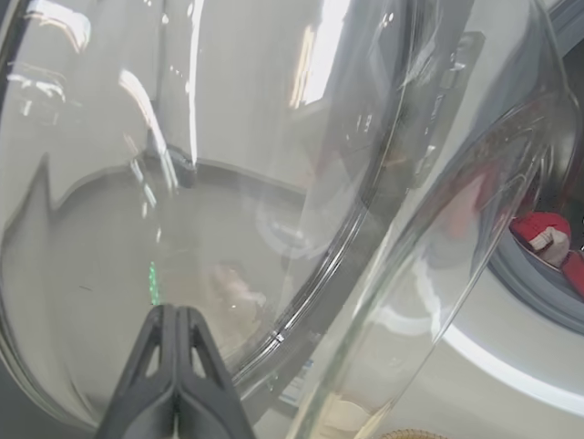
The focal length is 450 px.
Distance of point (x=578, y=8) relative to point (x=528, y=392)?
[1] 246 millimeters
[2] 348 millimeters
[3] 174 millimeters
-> [2] 348 millimeters
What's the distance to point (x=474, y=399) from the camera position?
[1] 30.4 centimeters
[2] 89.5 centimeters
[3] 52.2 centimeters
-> [3] 52.2 centimeters
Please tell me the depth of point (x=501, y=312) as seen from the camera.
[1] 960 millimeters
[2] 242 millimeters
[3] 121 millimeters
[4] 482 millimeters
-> [4] 482 millimeters
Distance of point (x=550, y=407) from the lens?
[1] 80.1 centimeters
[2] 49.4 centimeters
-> [2] 49.4 centimeters
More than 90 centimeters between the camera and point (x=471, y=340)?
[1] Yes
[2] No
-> [2] No
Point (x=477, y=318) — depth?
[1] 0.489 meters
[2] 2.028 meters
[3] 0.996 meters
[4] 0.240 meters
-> [1] 0.489 meters
